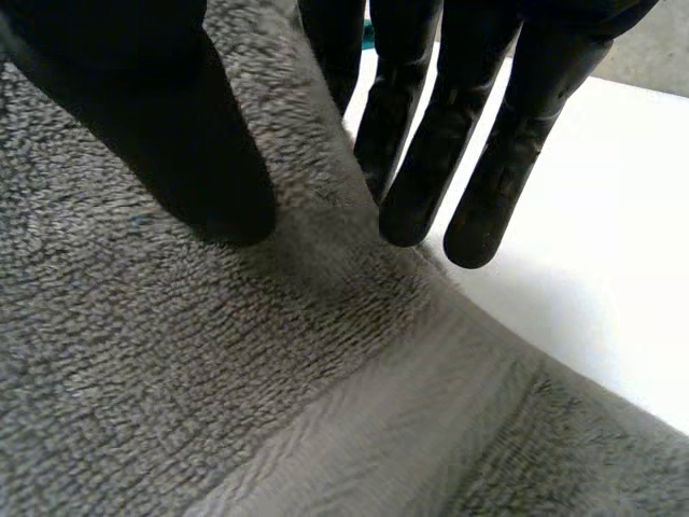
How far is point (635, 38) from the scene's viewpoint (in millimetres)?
509

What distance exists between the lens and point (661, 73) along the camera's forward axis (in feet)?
1.63

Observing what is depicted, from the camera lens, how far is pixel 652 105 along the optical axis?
0.43 meters
